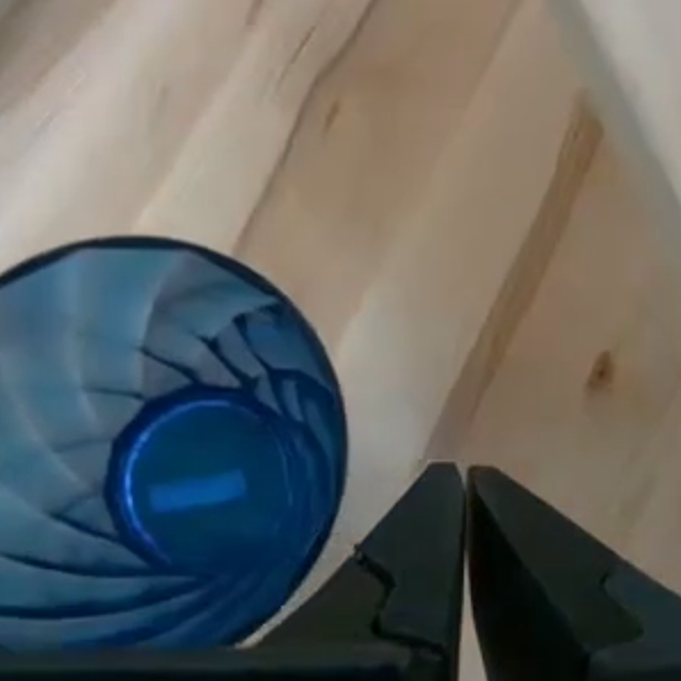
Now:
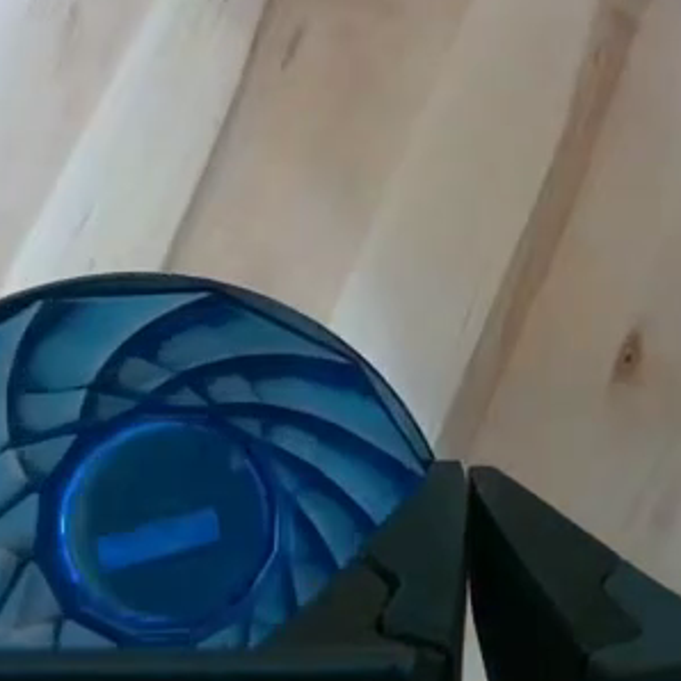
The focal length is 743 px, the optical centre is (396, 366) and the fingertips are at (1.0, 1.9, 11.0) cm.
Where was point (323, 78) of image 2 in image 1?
[353, 145]
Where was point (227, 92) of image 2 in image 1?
[275, 156]
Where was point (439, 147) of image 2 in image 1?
[443, 201]
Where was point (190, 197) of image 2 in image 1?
[240, 235]
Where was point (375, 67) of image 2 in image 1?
[394, 137]
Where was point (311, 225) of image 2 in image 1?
[335, 259]
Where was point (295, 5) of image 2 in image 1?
[333, 90]
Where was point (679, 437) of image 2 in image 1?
[648, 442]
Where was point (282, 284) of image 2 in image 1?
[308, 304]
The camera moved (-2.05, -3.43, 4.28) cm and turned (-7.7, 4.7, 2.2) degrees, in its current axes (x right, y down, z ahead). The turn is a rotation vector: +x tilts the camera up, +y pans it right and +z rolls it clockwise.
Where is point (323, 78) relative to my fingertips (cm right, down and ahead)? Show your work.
Same point in image 1: (353, 145)
Lens distortion: small
Without the rotation = (353, 145) rotated by (7.7, -4.7, -2.2) degrees = (277, 32)
Parallax in x = 277 - 323 = -46 px
Pixels from centre = 277 - 396 = -119 px
Depth = (focal length * move right - pixels from centre * move ahead) / parallax = (743 * (-2.05) - (-119) * 4.28) / (-46) = (-1523.15 - (-509.32)) / (-46) = -1013.83 / (-46) = 22.0 cm
Right of the camera = (x - centre x) * depth / focal length = (323 - 396) * 22.0 / 743 = -2.2 cm
Down from the camera = (y - centre y) * depth / focal length = (78 - 366) * 22.0 / 743 = -8.5 cm
From the fingertips = (right, down, depth) - fingertips = (-2.2, -8.5, 22.0) - (1.0, 1.9, 11.0) = (-3.2, -10.4, 11.0) cm
If I closed now, would that point be between the fingertips? no
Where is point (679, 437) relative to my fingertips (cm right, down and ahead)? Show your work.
Same point in image 1: (648, 442)
Lens distortion: small
Without the rotation = (648, 442) rotated by (7.7, -4.7, -2.2) degrees = (582, 333)
Parallax in y = 333 - 437 = -104 px
Pixels from centre = 333 - 366 = -33 px
Depth = (focal length * move down - pixels from centre * move ahead) / parallax = (743 * (-3.43) - (-33) * 4.28) / (-104) = (-2548.49 - (-141.24)) / (-104) = -2407.25 / (-104) = 23.1 cm
Right of the camera = (x - centre x) * depth / focal length = (679 - 396) * 23.1 / 743 = 8.8 cm
Down from the camera = (y - centre y) * depth / focal length = (437 - 366) * 23.1 / 743 = 2.2 cm
From the fingertips = (right, down, depth) - fingertips = (8.8, 2.2, 23.1) - (1.0, 1.9, 11.0) = (7.8, 0.3, 12.1) cm
If I closed now, would that point be between the fingertips? no
